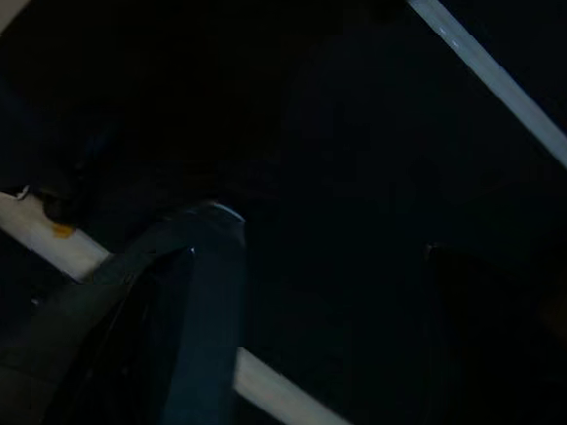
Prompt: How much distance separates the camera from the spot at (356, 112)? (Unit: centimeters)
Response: roughly 60.6 centimetres

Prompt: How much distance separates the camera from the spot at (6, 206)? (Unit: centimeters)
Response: roughly 55.5 centimetres

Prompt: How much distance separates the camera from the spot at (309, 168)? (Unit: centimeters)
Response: roughly 60.7 centimetres

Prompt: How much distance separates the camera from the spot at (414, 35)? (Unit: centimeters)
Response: roughly 59.3 centimetres

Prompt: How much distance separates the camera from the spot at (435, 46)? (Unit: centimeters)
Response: roughly 59.7 centimetres

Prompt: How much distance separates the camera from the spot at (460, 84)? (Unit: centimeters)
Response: roughly 60.9 centimetres

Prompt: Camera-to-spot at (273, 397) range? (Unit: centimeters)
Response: roughly 64.5 centimetres

